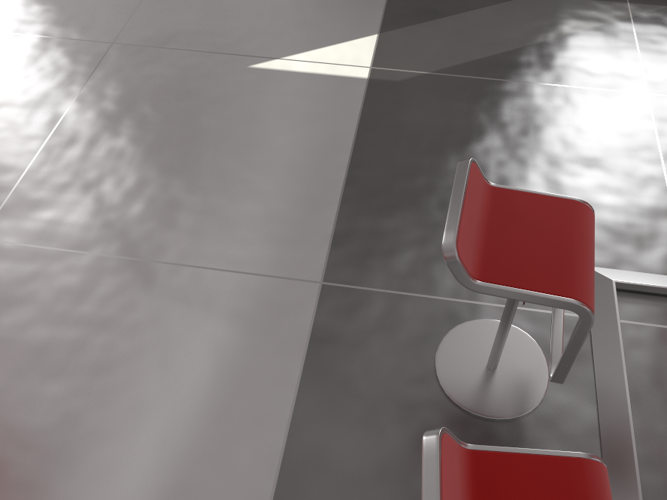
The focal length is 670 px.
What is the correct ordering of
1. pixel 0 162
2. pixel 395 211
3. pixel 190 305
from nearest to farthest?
pixel 190 305 → pixel 395 211 → pixel 0 162

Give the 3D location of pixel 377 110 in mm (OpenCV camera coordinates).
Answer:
(230, -725, 3435)

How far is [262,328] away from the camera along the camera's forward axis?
8.55ft

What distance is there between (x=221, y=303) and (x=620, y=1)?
3170 millimetres

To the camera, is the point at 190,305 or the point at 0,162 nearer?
the point at 190,305

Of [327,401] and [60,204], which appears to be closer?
[327,401]

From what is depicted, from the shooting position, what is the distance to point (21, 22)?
13.1 ft

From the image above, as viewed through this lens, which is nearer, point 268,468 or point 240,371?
point 268,468

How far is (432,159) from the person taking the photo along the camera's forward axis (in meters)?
3.19

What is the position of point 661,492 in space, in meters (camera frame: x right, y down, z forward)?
(1.07, 0.79, 2.17)

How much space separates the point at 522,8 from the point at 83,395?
3292 mm

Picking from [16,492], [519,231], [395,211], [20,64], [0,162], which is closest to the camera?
[519,231]

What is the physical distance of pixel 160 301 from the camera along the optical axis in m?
2.70

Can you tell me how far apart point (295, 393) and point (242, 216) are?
0.91 meters

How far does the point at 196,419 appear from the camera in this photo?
2.37 m

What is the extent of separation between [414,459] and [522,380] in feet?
1.65

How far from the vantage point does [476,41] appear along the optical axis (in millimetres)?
3815

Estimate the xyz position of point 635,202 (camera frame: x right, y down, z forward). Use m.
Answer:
(1.37, -0.22, 2.99)

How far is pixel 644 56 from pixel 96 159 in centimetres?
300

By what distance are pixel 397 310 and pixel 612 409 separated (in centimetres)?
85

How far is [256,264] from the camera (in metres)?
2.80

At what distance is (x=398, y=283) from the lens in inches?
107

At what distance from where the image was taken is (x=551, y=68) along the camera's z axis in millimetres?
3645
